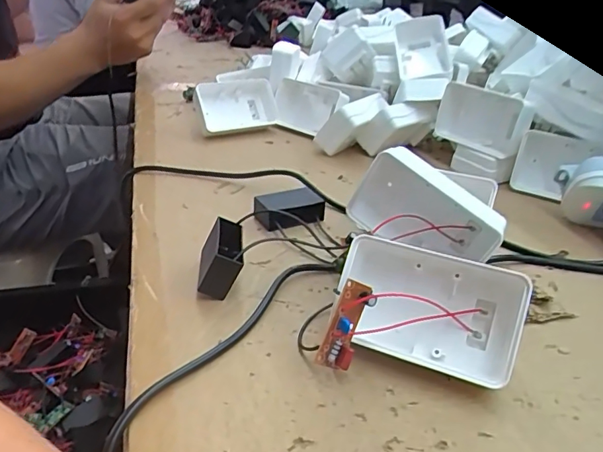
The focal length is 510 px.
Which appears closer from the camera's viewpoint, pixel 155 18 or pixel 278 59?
pixel 278 59

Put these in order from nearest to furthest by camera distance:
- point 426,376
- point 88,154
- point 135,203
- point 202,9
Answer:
point 426,376 < point 135,203 < point 88,154 < point 202,9

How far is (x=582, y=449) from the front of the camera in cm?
22.2

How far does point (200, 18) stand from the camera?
3.974ft

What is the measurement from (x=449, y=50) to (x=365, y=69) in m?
0.103

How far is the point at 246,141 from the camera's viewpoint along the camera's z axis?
57.5 cm

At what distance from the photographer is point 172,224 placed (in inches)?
15.42

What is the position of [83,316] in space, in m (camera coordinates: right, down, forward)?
(-0.316, 0.132, 0.736)

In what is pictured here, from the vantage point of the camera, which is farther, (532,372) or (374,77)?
(374,77)

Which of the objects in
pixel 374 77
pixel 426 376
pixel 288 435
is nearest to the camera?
pixel 288 435

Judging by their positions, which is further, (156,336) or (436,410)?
(156,336)

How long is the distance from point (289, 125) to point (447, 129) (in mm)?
179

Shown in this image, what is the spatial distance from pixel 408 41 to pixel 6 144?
68.7 centimetres

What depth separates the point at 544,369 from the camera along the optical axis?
0.864 feet

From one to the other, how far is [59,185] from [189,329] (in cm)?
69.9

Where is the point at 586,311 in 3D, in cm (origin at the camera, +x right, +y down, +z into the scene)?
(17.6, 5.3, 31.3)

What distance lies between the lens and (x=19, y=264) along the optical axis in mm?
1028

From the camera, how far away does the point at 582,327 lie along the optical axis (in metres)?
0.295

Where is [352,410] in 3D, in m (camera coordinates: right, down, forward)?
(0.024, 0.085, 0.234)

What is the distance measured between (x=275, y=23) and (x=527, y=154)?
787 mm

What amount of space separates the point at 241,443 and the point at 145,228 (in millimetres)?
205

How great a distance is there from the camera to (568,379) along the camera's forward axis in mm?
258

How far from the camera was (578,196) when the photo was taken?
39.8cm
